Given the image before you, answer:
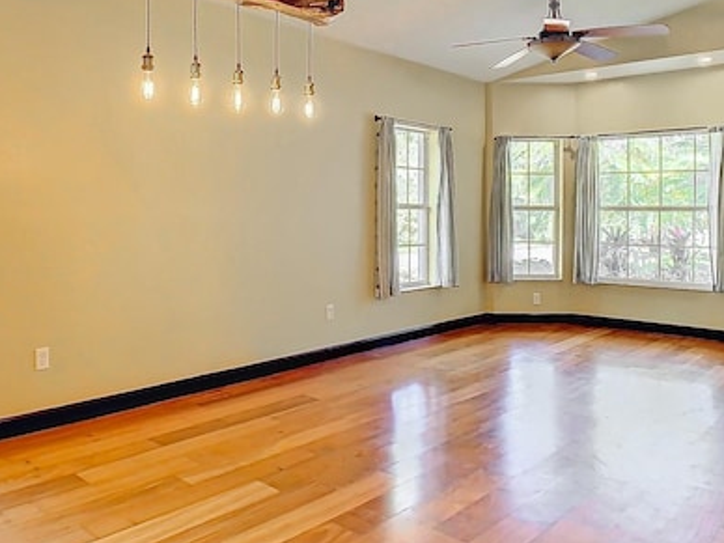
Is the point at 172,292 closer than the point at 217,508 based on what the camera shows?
No

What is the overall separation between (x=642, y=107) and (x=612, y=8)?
1.79 meters

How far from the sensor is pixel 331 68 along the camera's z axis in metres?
5.85

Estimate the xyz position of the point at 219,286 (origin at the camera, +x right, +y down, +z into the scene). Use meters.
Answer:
(-1.08, 0.11, 4.99)

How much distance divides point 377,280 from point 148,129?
278 centimetres

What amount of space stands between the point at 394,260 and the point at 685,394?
2.57 meters

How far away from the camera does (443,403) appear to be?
4884 mm

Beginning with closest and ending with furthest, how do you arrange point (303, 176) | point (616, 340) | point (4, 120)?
point (4, 120) < point (303, 176) < point (616, 340)

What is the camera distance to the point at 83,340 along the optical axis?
13.6 feet

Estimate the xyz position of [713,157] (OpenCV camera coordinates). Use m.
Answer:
(3.55, -1.19, 7.32)

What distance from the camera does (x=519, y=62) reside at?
7.46 meters

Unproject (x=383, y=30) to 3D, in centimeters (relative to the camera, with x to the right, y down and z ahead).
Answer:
(18, -213, 588)

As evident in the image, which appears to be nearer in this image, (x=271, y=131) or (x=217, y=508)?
(x=217, y=508)

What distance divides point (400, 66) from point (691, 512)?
471 centimetres

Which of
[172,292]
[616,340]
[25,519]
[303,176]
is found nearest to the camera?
[25,519]

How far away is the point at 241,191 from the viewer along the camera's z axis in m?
5.12

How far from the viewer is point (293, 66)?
5.48 metres

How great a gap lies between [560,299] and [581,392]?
3.17m

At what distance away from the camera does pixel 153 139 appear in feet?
14.6

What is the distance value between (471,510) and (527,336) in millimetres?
4484

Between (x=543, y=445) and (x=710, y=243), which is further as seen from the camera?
(x=710, y=243)

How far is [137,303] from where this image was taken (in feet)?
14.5

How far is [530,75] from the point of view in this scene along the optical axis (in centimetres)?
770
